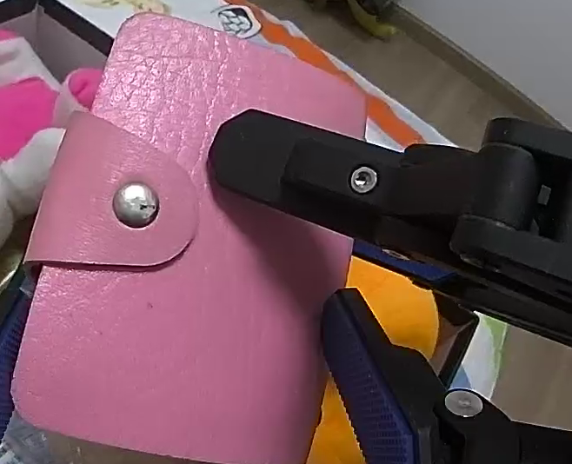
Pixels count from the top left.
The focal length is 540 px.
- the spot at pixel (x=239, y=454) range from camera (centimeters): 10.8
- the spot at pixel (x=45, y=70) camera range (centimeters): 27.9
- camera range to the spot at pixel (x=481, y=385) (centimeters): 38.3
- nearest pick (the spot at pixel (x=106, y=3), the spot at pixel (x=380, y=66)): spot at pixel (x=106, y=3)
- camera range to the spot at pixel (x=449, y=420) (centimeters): 8.2
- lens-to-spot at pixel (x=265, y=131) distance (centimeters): 11.1
